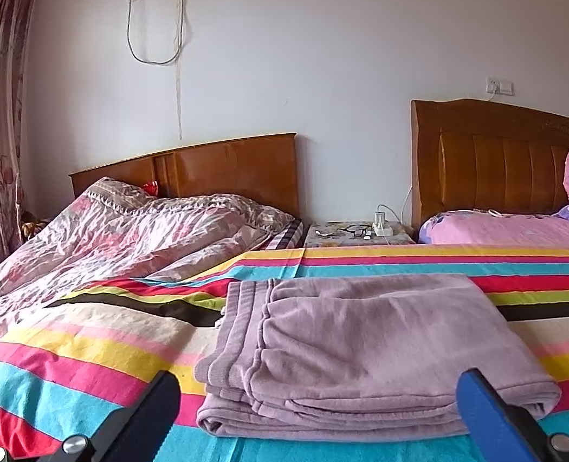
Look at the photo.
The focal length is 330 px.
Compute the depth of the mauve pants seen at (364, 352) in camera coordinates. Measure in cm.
29.7
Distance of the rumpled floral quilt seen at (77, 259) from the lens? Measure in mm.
1381
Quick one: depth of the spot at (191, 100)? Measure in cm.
179.3
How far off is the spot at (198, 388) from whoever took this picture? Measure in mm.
315
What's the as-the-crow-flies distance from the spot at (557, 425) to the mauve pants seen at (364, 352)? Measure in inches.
8.2
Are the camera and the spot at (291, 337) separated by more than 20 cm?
yes
